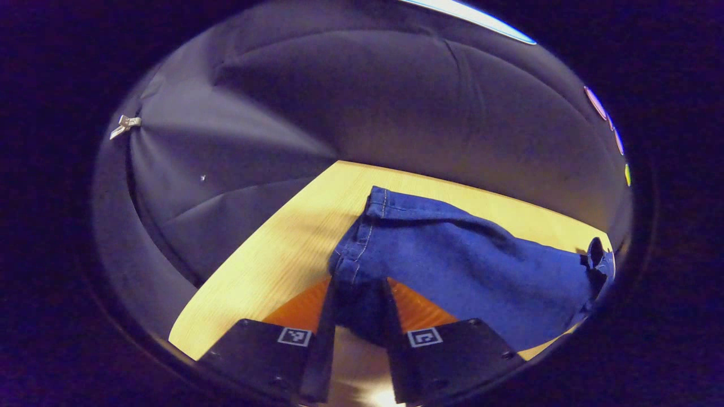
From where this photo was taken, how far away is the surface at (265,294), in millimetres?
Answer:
Close to 132 millimetres.
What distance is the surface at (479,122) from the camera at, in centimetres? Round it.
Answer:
I'd say 18 centimetres.
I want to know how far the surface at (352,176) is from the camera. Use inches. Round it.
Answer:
Approximately 11 inches.
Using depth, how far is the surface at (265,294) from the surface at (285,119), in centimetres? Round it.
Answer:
Estimated: 30 centimetres.
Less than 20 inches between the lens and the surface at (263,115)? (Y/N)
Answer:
Y
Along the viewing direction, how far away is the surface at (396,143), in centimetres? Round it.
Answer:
I'd say 26 centimetres.
